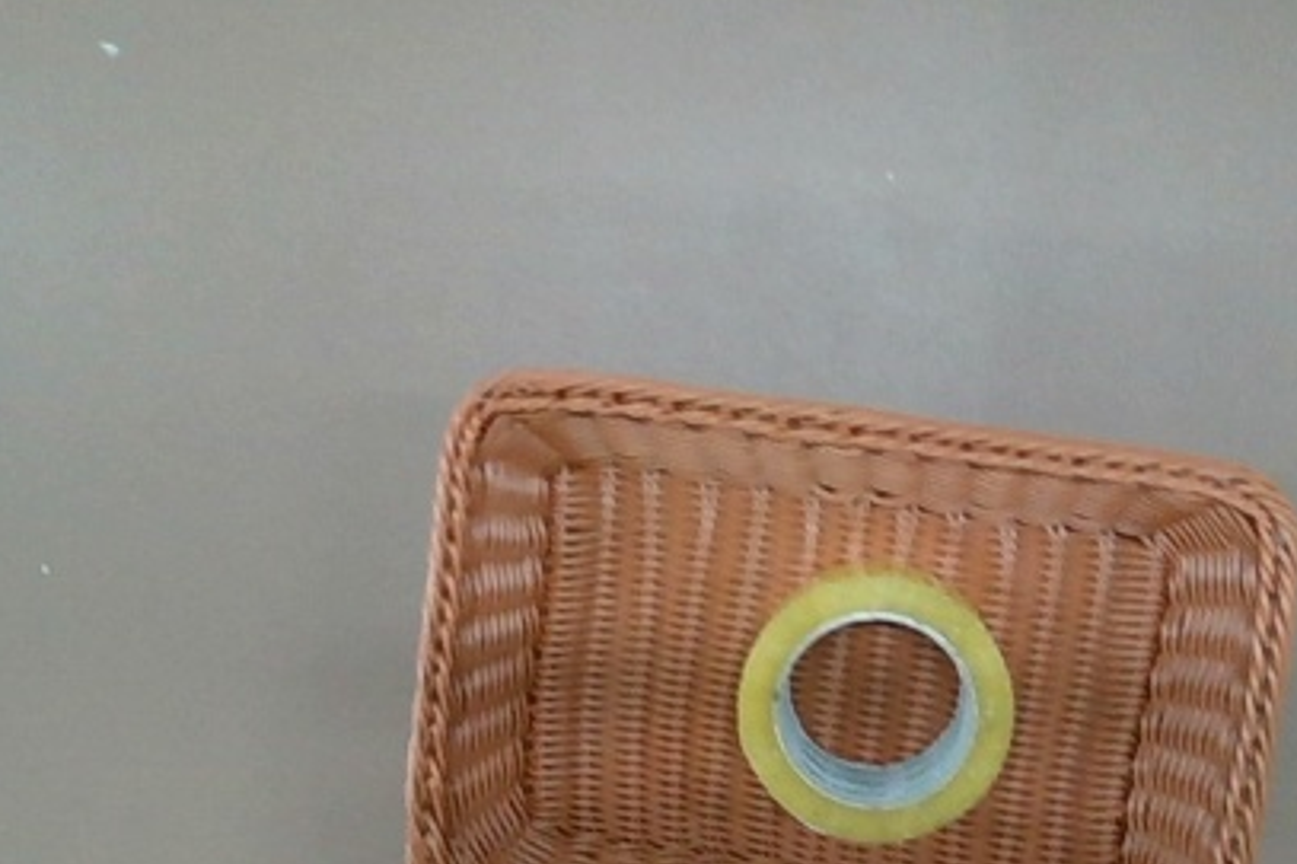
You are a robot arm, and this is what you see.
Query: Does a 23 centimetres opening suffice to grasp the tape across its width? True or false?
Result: True.
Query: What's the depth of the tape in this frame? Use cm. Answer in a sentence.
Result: The tape lies at roughly 51.0 centimetres from the camera.
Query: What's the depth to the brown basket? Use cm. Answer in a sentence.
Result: The distance between the lens and the brown basket is 55.2 centimetres.
